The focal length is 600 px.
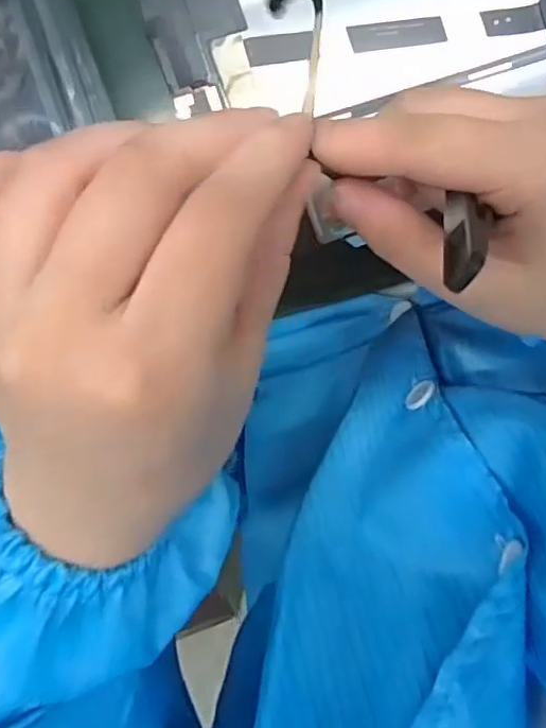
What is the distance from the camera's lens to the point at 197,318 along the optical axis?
0.128m

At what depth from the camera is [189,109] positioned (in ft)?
0.882

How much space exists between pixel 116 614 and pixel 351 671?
10.4 cm

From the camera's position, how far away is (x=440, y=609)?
26.7cm

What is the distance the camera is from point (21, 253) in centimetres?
13.5

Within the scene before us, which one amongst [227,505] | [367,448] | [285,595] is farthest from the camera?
[367,448]

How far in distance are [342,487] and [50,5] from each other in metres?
0.273

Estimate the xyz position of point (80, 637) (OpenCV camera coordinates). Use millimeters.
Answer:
(-52, 72, 211)

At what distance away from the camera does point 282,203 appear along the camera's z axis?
146 millimetres

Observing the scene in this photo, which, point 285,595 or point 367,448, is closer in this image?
point 285,595

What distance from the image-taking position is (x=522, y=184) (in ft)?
0.466

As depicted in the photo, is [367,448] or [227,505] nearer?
[227,505]

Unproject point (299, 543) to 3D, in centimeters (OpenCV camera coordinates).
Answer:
(1.5, 7.2, 29.8)

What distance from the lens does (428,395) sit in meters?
0.324

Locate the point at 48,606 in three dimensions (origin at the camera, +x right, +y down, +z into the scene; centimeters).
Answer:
(-5.9, 6.1, 20.2)

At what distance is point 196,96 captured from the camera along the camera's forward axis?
269 millimetres

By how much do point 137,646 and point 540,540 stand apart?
0.146 m

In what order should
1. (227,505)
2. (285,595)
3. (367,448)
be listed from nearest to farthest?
(227,505) → (285,595) → (367,448)

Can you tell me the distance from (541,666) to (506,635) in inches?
0.62

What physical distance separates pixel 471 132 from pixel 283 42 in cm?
16.1

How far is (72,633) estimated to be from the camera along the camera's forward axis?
0.690 feet

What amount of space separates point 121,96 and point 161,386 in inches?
9.17
